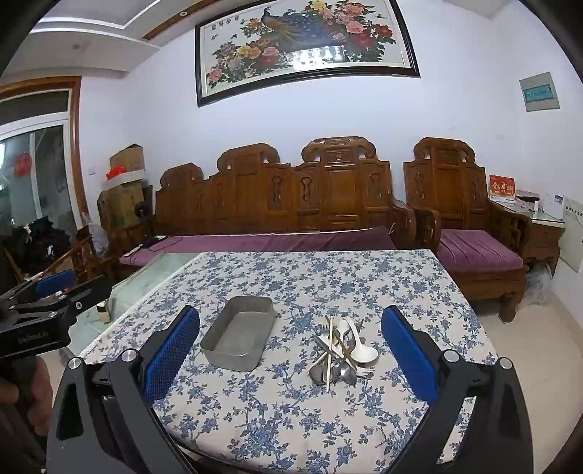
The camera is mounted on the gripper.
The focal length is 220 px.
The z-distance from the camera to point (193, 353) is 46 centimetres.
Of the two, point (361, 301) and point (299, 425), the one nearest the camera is point (299, 425).
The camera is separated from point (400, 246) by 107 centimetres.
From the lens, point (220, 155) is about 170 centimetres away.
